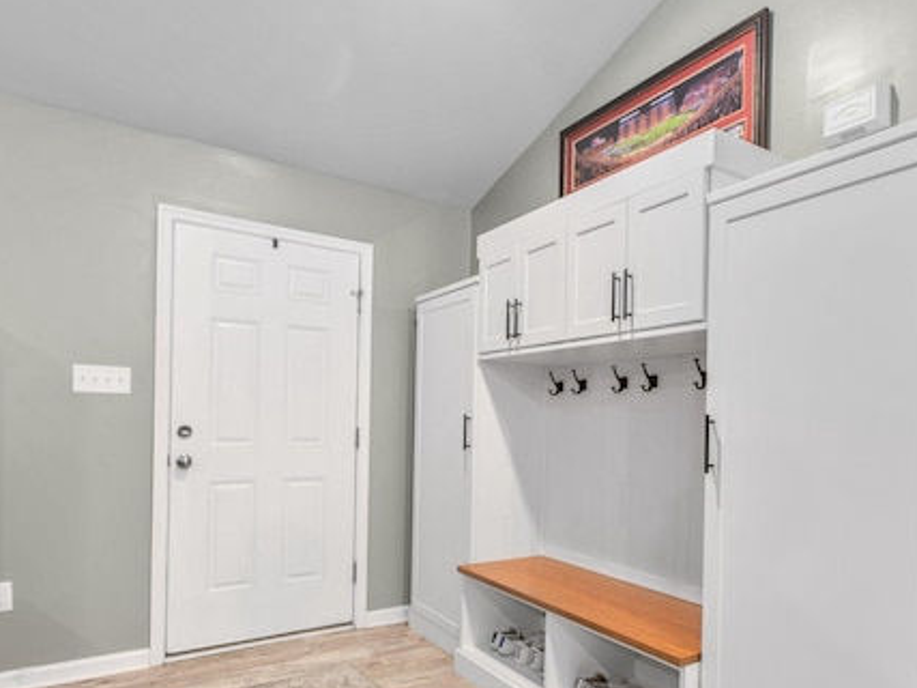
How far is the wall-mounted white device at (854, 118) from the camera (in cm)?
162.2
